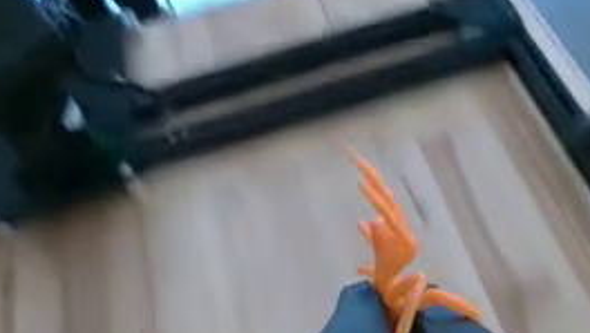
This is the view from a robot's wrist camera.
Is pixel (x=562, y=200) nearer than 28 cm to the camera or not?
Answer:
nope
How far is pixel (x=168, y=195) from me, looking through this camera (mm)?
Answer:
559
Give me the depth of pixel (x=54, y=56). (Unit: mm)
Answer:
491
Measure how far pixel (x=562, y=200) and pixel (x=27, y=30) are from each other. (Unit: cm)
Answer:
36.9
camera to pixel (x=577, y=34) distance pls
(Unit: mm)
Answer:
1810
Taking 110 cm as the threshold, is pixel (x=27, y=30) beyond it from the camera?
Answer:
nope
